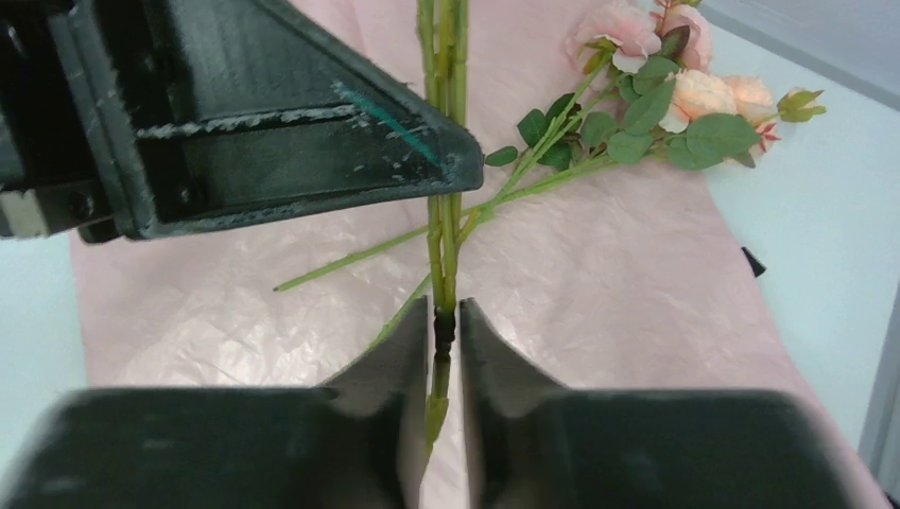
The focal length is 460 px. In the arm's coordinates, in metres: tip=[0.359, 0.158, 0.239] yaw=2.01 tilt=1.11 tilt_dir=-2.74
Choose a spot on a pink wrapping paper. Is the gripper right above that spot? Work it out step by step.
Pink wrapping paper: at (607, 278)
Spot straight below the gripper: (442, 307)
Gap right in the image ~ 0.156 m
Gap up in the image ~ 0.052 m
Image right, in the arm's axes = (cos(yaw), sin(yaw)) = (cos(2.01), sin(2.01)) = (-0.425, 0.905)
Image up, in the arm's axes = (-sin(yaw), cos(yaw)) = (-0.905, -0.425)
Move = gap right * image right + gap up * image up = 0.156 * (-0.425, 0.905) + 0.052 * (-0.905, -0.425) = (-0.113, 0.119) m
Goal = tip + move = (0.359, 0.158) + (-0.113, 0.119) = (0.246, 0.277) m
Length of the move = sqrt((-0.113)**2 + 0.119**2) = 0.164 m
Lined up (within 0.02 m)? 0.164 >= 0.02, so no
